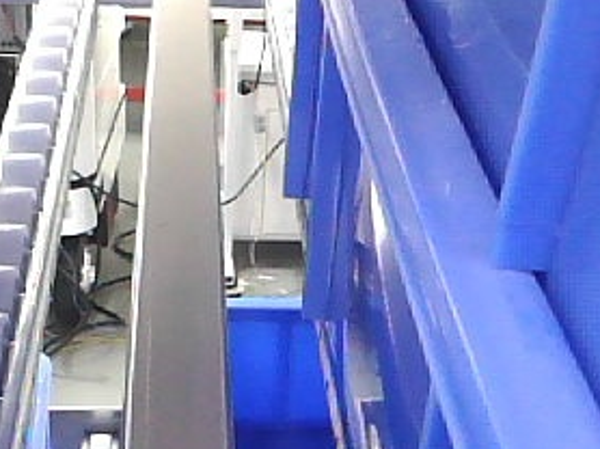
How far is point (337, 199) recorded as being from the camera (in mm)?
479

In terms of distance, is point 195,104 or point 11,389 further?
point 195,104

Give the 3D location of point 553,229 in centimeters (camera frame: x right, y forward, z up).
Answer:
(4.3, 18.6, -0.1)

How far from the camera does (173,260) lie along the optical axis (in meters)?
0.494

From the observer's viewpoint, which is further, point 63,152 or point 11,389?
point 63,152

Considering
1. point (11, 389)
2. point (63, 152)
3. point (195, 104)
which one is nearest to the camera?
point (11, 389)

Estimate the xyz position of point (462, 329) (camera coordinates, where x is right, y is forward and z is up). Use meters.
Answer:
(0.028, 0.183, -0.018)

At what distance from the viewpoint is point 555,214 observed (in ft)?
0.608

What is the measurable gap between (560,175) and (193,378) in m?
0.252

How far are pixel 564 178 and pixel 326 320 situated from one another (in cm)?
32.4

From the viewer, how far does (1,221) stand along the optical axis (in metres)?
0.454

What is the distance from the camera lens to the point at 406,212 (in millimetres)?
224

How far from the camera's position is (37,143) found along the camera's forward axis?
0.468 m

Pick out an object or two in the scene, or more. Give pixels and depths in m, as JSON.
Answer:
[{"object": "rail", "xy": [175, 251], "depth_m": 0.502}]

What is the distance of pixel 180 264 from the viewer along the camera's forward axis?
19.37 inches

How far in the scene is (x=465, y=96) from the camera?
0.268 meters

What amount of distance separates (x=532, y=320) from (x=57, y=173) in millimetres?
358

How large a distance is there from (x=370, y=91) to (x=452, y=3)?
37 millimetres
